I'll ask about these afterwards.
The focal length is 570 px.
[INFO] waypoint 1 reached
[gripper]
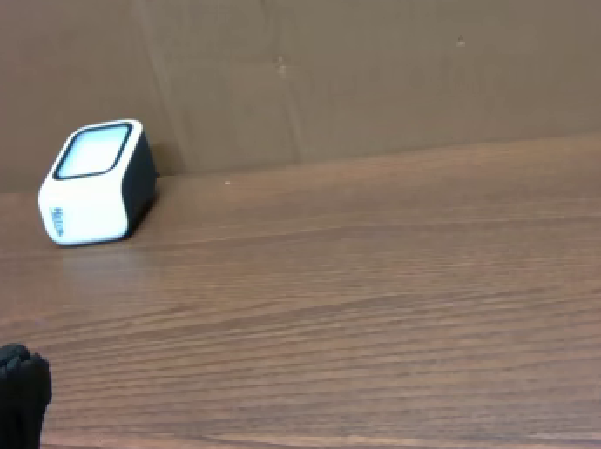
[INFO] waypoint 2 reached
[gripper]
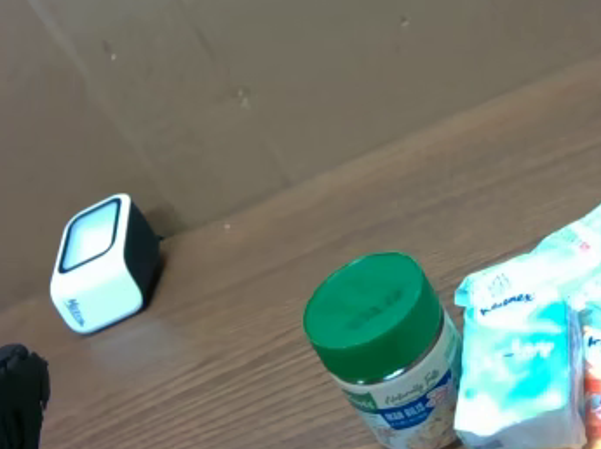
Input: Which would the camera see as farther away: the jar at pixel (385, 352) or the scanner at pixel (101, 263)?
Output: the scanner
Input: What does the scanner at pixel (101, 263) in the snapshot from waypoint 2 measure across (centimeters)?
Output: roughly 13cm
